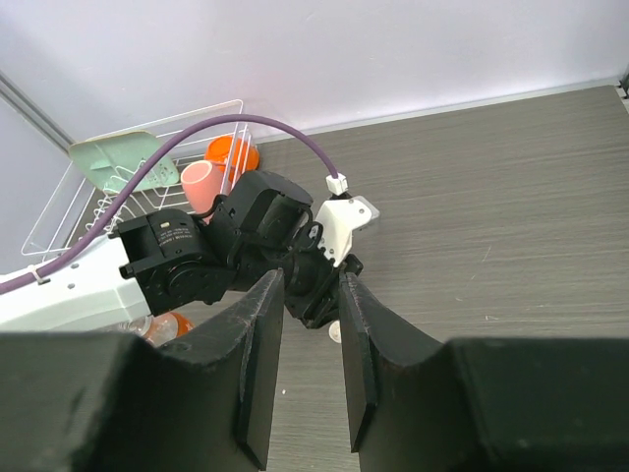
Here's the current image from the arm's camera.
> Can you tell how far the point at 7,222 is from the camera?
approximately 81.1 cm
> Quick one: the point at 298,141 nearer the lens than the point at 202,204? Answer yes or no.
no
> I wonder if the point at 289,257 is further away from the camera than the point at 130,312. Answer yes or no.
yes
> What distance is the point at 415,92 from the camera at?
approximately 73.1 cm
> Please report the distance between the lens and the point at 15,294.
approximately 27.0 cm
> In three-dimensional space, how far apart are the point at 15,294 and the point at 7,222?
approximately 70.4 cm
